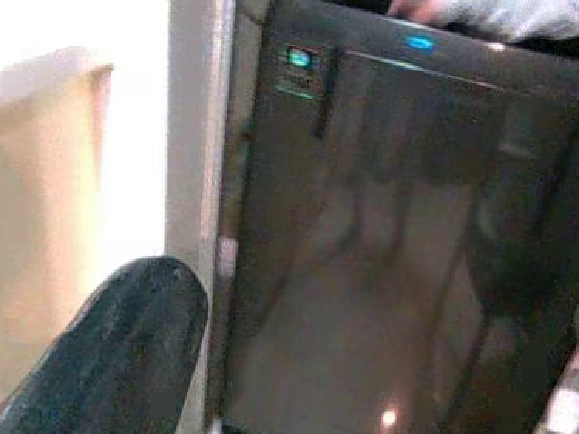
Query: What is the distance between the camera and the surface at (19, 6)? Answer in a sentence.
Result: The surface at (19, 6) lies at roughly 0.659 m from the camera.
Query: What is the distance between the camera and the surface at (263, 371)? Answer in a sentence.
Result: The surface at (263, 371) lies at roughly 0.938 m from the camera.
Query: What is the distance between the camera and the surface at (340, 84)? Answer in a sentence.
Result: The surface at (340, 84) lies at roughly 0.713 m from the camera.
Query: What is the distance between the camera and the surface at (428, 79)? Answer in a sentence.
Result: The surface at (428, 79) lies at roughly 0.696 m from the camera.
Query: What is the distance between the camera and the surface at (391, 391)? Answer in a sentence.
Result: The surface at (391, 391) lies at roughly 0.902 m from the camera.
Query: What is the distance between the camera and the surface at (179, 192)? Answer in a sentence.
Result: The surface at (179, 192) lies at roughly 0.731 m from the camera.
